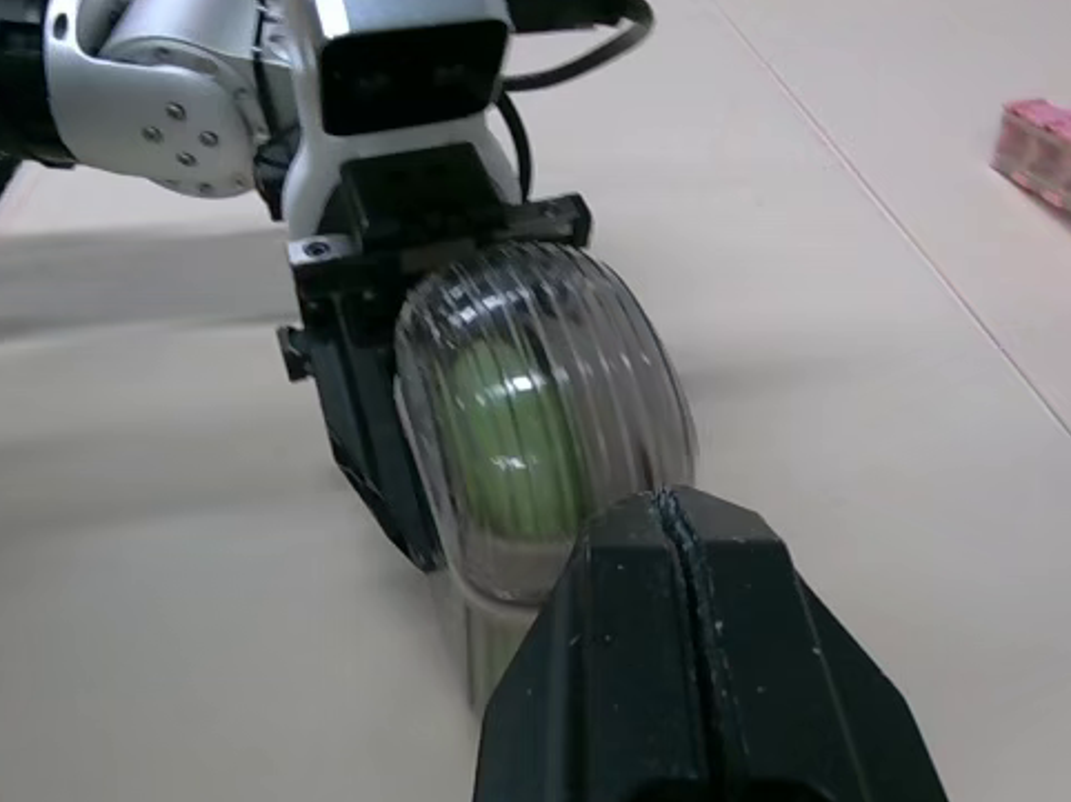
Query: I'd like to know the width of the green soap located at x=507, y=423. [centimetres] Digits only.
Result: 1.9
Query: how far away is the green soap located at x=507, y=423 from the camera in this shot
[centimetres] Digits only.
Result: 13.3
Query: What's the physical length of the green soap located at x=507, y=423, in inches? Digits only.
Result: 1.3
